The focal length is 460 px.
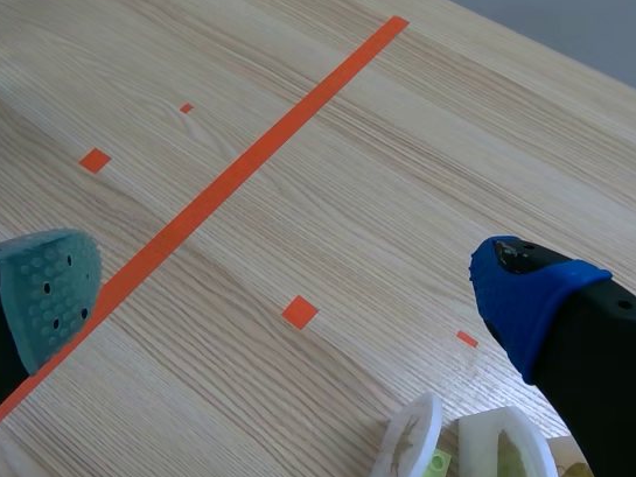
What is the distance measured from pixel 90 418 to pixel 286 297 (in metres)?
0.148

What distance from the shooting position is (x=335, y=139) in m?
0.406

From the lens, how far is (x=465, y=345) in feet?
1.063

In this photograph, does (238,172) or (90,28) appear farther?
(90,28)

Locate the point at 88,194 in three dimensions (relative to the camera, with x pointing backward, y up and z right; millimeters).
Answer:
(-368, 36, -185)

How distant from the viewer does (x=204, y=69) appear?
0.439 metres

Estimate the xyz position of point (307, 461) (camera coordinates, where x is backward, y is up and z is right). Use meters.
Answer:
(-0.286, -0.140, -0.007)

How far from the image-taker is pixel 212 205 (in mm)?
368

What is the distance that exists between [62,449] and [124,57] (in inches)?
13.63

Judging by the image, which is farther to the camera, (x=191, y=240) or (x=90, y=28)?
(x=90, y=28)

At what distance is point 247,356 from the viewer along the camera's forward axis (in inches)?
12.38

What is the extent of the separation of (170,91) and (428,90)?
0.244 metres

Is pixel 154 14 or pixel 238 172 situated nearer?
pixel 238 172

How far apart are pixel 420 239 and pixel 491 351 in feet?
0.324

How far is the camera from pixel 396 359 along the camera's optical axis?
0.318 m

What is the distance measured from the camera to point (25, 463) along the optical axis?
27.8 cm

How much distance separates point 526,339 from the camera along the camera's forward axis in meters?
0.094
